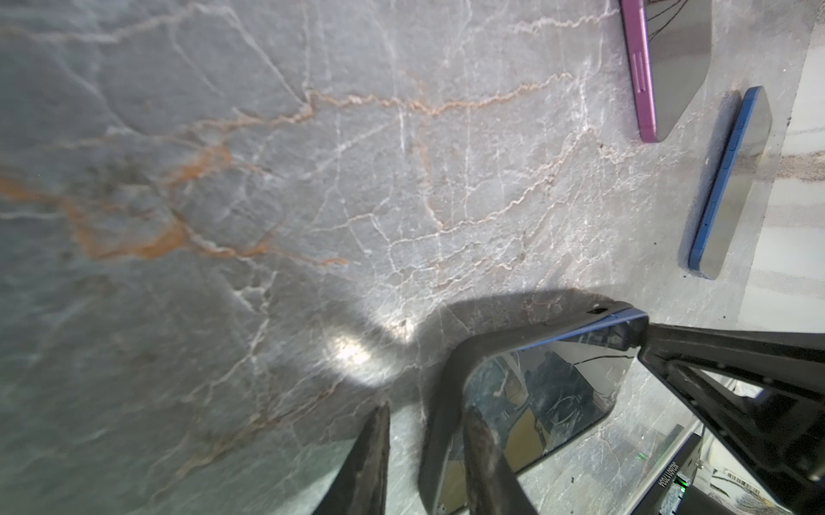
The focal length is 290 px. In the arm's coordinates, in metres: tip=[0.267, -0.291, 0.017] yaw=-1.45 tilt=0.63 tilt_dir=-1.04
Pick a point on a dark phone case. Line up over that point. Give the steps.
Dark phone case: at (439, 401)
Spot straight below the gripper: (404, 401)
Offset right in the image ≈ 0.013 m
Offset up in the image ≈ -0.003 m
Image right, in the arm's axes = (cos(yaw), sin(yaw)) = (cos(-1.45), sin(-1.45)) = (0.121, -0.993)
Image up, in the arm's axes = (-sin(yaw), cos(yaw)) = (0.993, 0.121)
Move = offset right * image right + offset up * image up = 0.013 * (0.121, -0.993) + (-0.003) * (0.993, 0.121) = (-0.001, -0.013) m
Target = tip + move = (0.267, -0.291) + (-0.001, -0.013) = (0.266, -0.304) m
Distance to move = sqrt((-0.001)^2 + (-0.013)^2) = 0.013 m
Lined up already (within 0.02 m)? 0.013 < 0.02, so yes
